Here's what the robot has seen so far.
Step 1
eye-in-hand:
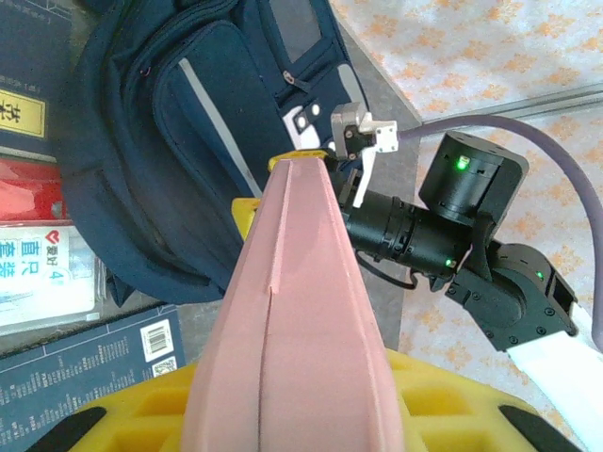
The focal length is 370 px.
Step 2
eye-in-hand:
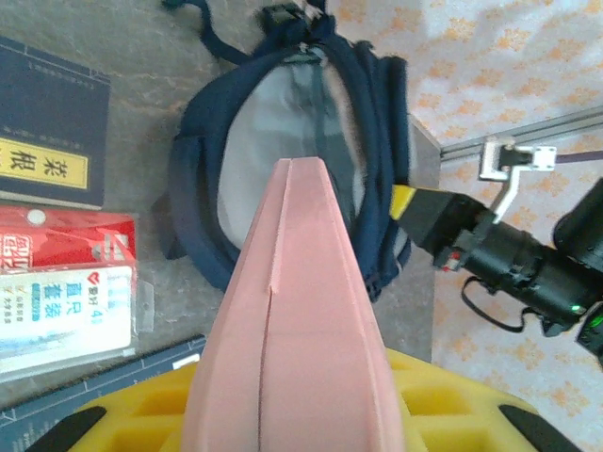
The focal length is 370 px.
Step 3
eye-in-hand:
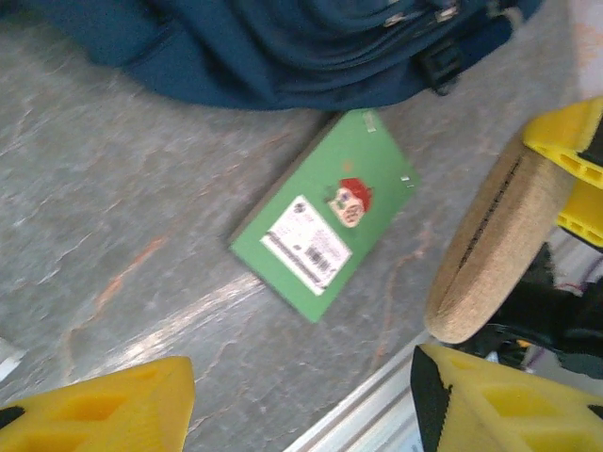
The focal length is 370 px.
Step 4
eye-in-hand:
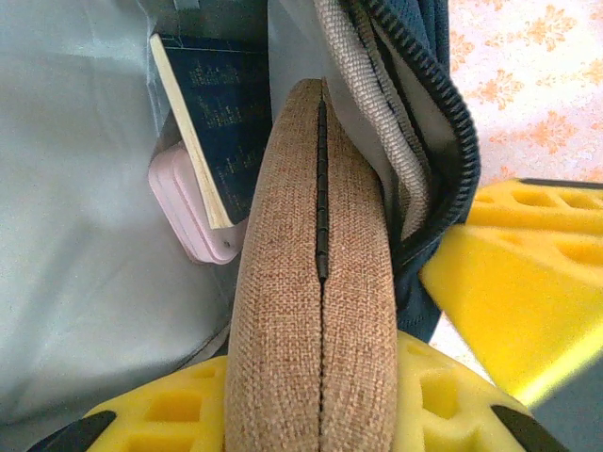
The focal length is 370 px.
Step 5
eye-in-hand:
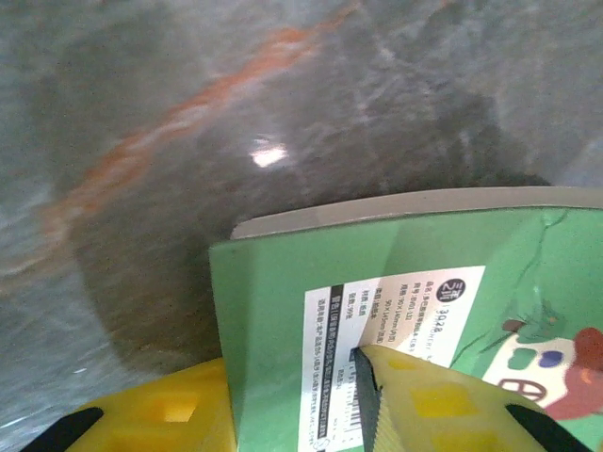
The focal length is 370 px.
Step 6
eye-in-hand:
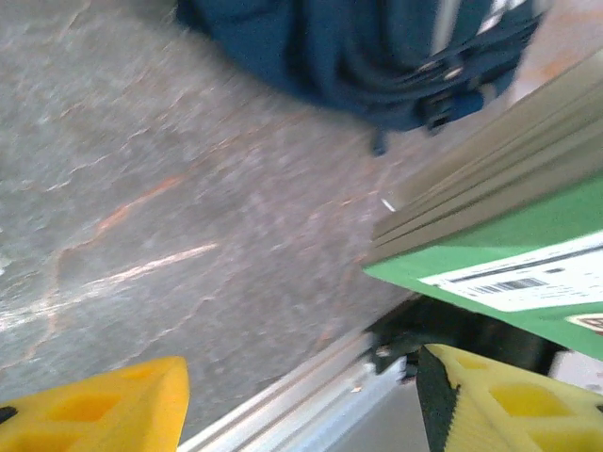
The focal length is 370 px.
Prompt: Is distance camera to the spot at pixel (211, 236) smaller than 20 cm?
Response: no

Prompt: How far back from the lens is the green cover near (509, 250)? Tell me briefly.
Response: It's about 9.1 cm away.

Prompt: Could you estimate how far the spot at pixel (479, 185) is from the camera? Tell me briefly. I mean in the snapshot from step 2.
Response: It's roughly 90.2 cm from the lens.

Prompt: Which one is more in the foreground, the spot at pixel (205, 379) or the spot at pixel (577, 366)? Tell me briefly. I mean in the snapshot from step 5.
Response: It's the spot at pixel (205, 379).

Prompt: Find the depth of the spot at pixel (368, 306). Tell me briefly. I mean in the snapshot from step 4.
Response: It's about 6.6 cm away.

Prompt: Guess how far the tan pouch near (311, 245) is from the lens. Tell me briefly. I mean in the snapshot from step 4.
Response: The depth is 6.8 cm.

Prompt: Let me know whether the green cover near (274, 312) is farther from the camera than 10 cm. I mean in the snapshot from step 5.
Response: no

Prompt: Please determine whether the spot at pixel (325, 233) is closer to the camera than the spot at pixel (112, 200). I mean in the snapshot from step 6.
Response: no

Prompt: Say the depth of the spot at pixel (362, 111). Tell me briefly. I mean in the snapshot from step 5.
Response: It's 7.6 cm away.

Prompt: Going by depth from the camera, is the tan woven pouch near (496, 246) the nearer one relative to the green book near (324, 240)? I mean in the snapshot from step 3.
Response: yes

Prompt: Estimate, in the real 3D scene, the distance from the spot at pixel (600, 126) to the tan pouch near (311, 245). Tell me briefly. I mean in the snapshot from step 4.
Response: It's about 59.4 cm.

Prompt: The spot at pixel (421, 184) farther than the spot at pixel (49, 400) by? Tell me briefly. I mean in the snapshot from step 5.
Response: Roughly 2.4 cm farther from the camera.

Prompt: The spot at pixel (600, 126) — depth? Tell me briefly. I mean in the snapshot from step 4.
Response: Somewhere near 48.6 cm.

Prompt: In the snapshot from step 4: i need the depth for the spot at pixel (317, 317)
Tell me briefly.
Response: About 6.3 cm.

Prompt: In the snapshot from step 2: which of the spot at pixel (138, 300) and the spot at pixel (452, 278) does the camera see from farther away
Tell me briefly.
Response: The spot at pixel (452, 278) is further away.

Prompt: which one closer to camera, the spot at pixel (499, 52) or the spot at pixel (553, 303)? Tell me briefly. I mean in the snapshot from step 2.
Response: Should be the spot at pixel (553, 303).

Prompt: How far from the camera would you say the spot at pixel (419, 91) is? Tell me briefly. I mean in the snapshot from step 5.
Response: The camera is 8.1 cm from the spot at pixel (419, 91).

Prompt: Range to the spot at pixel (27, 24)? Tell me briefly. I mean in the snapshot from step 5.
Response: Roughly 4.5 cm.

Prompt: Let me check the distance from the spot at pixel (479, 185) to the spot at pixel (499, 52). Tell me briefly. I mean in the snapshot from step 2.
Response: I'd say 33.2 cm.

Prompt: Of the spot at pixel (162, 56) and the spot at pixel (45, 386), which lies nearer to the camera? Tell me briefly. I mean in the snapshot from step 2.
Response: Going with the spot at pixel (45, 386).

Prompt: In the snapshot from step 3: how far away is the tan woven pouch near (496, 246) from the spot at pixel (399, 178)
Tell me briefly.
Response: The distance is about 10.6 cm.

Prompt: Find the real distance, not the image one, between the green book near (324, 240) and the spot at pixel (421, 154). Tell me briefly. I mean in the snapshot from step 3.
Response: Best guess: 13.5 cm.

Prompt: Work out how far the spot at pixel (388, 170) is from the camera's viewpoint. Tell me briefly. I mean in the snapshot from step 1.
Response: I'd say 76.7 cm.

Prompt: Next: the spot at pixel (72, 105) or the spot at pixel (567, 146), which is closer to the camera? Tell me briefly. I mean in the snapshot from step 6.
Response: The nearer one is the spot at pixel (567, 146).

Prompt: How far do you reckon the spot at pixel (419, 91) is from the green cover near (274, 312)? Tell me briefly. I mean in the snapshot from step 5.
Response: Roughly 5.6 cm.

